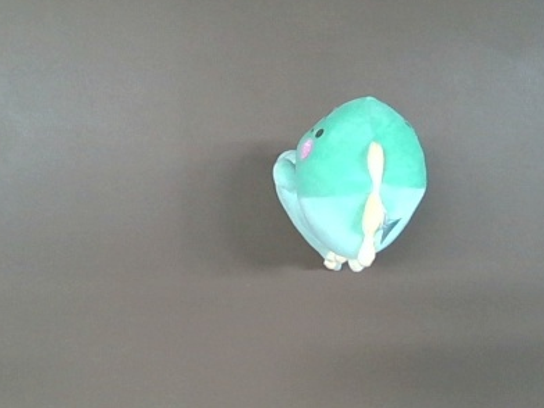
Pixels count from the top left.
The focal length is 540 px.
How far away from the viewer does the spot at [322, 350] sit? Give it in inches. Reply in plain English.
The estimated depth of the spot at [322, 350] from the camera is 23.5 inches.

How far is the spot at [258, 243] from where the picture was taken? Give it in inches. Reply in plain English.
Looking through the camera, the spot at [258, 243] is about 23.2 inches away.

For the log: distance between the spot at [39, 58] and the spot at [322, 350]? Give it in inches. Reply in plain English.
The real-world distance between the spot at [39, 58] and the spot at [322, 350] is approximately 17.4 inches.

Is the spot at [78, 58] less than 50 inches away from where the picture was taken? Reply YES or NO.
YES

